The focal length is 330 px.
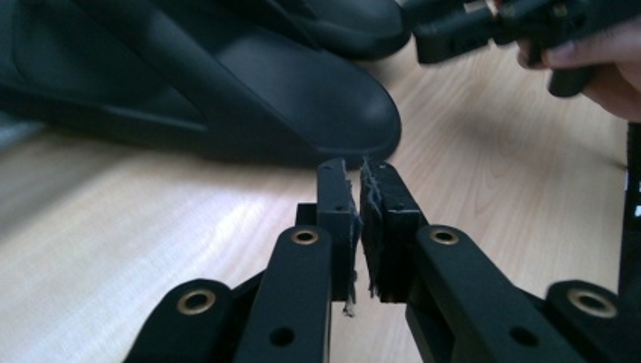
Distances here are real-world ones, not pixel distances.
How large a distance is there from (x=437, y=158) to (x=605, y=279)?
0.537 ft

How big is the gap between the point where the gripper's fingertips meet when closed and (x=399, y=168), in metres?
0.14

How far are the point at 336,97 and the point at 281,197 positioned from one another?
7.4cm

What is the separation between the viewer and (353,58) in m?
0.24

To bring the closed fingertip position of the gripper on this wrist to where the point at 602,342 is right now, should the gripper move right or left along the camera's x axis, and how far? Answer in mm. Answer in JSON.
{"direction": "right", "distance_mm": 33}

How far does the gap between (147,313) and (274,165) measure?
106mm

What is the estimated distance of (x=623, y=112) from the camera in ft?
0.77

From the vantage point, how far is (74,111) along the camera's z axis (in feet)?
0.50

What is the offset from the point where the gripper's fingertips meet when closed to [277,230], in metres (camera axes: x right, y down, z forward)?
(-0.035, 0.021, 0.078)

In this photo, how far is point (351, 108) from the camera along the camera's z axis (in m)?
0.21

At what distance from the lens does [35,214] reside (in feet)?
0.52

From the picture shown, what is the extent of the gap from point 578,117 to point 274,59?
1.135ft

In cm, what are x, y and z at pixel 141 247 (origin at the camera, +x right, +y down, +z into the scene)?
(-9.1, 3.3, 16.5)

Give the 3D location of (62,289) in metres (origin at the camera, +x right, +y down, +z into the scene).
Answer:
(-0.117, 0.049, 0.147)

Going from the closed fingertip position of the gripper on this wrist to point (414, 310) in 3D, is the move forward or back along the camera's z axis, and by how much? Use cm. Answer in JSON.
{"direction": "back", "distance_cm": 3.8}

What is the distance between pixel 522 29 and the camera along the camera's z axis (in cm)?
16.8

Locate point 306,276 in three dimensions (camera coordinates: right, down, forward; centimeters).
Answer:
(-0.3, 1.7, 6.1)

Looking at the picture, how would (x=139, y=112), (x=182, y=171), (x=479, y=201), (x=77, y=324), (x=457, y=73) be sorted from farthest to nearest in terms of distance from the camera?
(x=457, y=73), (x=479, y=201), (x=182, y=171), (x=139, y=112), (x=77, y=324)

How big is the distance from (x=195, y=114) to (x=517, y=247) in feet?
0.79

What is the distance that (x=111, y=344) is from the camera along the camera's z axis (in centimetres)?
14.3

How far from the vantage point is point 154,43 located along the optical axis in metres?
0.15

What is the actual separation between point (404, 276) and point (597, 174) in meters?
0.35

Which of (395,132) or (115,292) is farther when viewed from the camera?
(395,132)

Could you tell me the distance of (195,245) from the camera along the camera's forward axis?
0.17 m

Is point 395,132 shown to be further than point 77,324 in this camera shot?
Yes

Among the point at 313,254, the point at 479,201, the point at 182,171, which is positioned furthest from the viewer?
the point at 479,201
